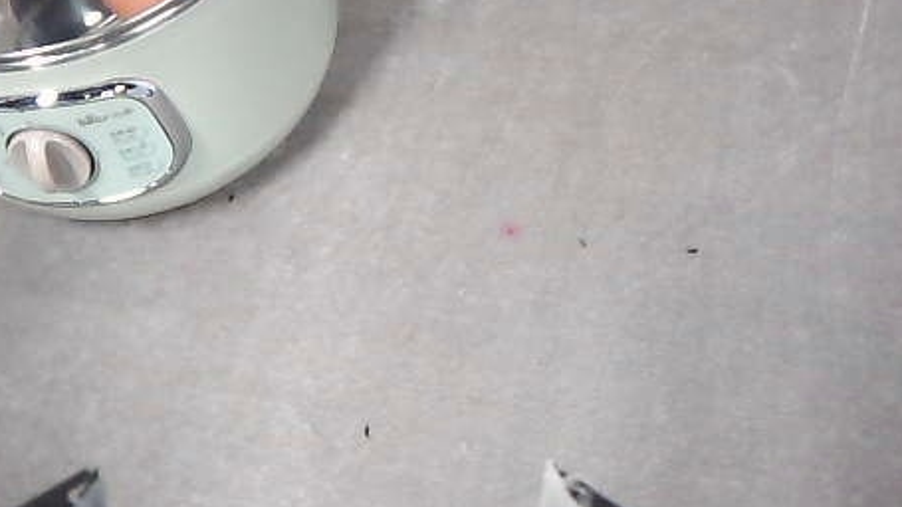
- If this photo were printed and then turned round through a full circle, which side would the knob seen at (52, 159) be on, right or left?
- left
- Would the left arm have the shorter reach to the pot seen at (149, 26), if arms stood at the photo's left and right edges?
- yes
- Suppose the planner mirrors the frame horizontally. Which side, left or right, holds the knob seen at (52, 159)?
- right
